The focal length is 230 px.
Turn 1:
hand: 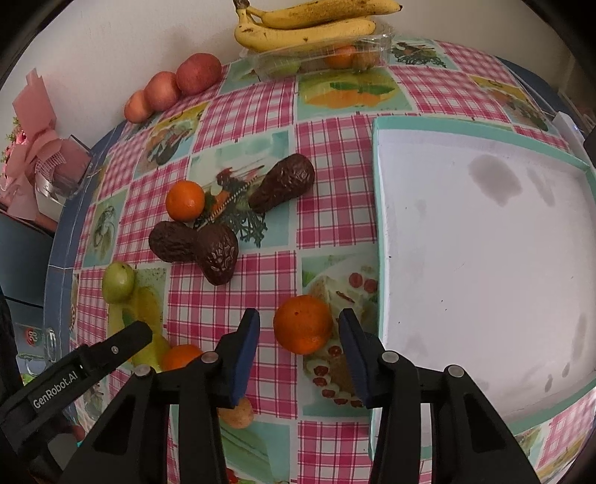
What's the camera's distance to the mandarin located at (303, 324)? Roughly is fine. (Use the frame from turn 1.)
12 cm

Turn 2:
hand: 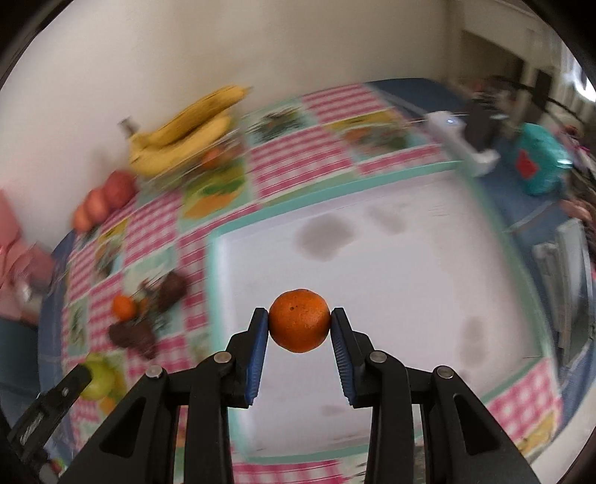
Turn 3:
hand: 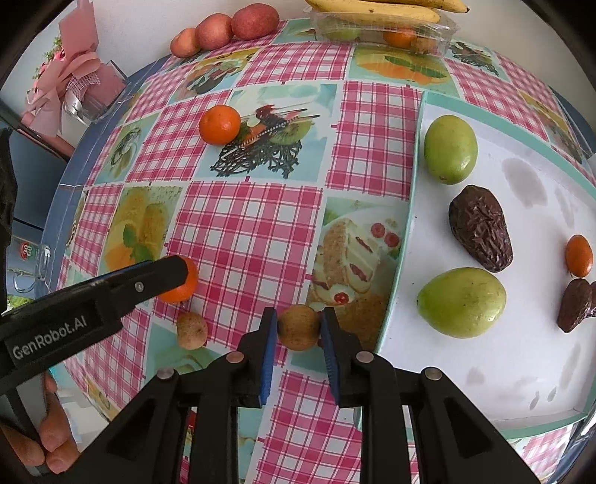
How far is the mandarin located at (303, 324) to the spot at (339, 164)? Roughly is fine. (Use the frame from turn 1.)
13 cm

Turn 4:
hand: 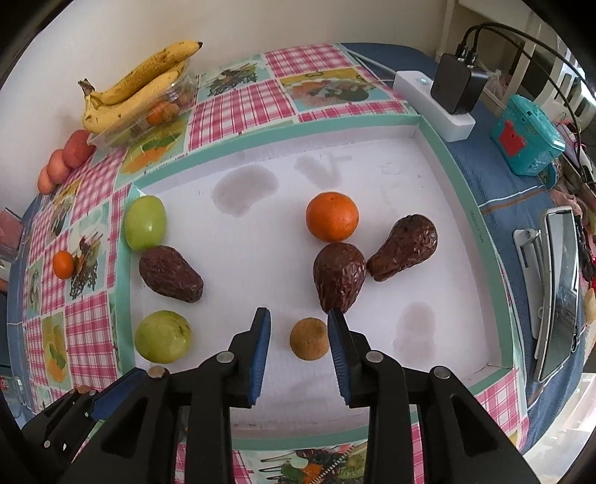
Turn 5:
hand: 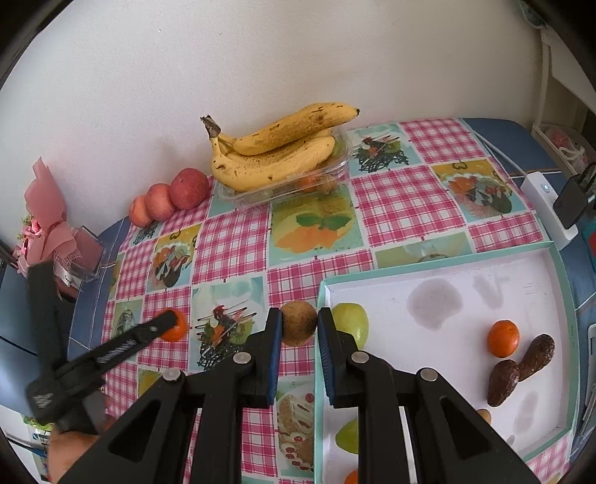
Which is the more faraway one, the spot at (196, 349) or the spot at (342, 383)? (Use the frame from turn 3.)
The spot at (196, 349)

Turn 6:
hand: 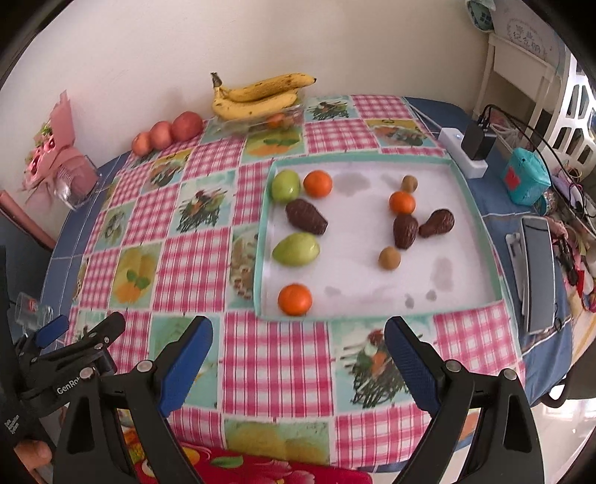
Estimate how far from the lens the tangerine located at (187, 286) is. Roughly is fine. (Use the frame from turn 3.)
14 cm

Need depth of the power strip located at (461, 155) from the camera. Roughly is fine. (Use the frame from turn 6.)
30 cm

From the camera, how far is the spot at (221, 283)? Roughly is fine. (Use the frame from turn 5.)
29 cm

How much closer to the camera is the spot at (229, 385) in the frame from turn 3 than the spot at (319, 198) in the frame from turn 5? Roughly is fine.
24 cm

